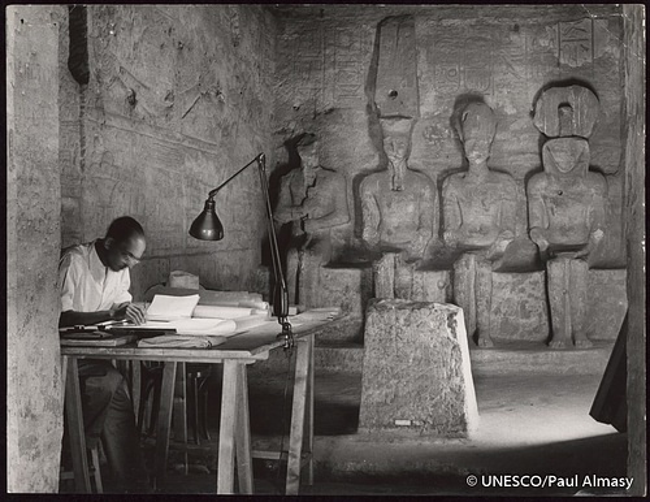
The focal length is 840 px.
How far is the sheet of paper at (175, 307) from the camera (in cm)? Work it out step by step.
Endpoints: (147, 307), (195, 307)
Physical span ≈ 24.2 cm
Apparent span = 195 - 147 = 48 px
Distance from the camera = focal length * physical span / apparent span = 840 * 24.2 / 48 = 423.5 cm
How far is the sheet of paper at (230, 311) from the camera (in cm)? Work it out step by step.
Endpoints: (193, 310), (267, 314)
Physical span ≈ 36.9 cm
Apparent span = sqrt((267 - 193)^2 + (314 - 310)^2) = 74 px
Distance from the camera = focal length * physical span / apparent span = 840 * 36.9 / 74 = 418.9 cm
